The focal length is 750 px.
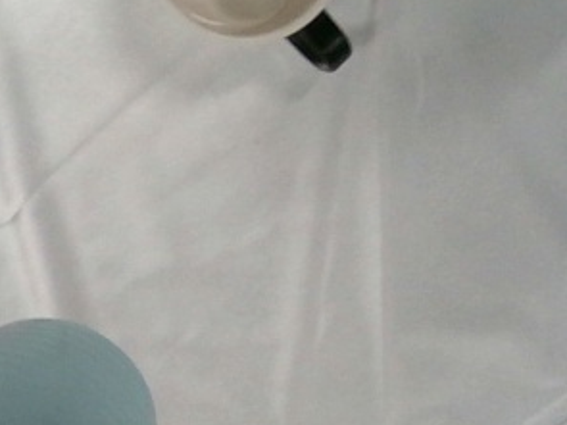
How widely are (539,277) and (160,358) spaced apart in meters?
0.248

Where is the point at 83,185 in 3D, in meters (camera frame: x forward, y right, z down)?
(0.438, -0.120, -0.016)

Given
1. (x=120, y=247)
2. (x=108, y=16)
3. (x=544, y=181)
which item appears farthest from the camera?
(x=544, y=181)

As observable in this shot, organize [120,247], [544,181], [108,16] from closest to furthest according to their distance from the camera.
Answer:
[108,16], [120,247], [544,181]

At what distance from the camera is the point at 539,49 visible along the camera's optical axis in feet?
1.519

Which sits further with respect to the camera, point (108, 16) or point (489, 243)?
point (489, 243)

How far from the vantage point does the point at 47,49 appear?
1.368 ft

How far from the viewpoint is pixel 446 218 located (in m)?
0.478

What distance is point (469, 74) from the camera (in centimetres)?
46.0

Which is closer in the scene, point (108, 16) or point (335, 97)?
point (108, 16)

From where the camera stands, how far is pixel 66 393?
143mm

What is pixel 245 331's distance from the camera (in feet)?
1.561

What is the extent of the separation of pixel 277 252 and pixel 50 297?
0.144 m

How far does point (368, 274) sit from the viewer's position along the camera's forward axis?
1.572 ft

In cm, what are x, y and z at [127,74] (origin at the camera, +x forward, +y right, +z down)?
(42.8, -9.1, -8.0)

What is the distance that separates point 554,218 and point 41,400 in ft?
1.365

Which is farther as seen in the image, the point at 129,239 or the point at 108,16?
the point at 129,239

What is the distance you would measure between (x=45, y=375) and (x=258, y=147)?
1.035ft

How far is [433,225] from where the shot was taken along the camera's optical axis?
0.478 metres

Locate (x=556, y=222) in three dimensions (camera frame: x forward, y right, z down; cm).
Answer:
(49.0, 16.9, 0.7)

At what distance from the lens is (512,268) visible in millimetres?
493

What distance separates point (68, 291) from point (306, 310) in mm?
151

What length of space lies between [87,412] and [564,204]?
407mm
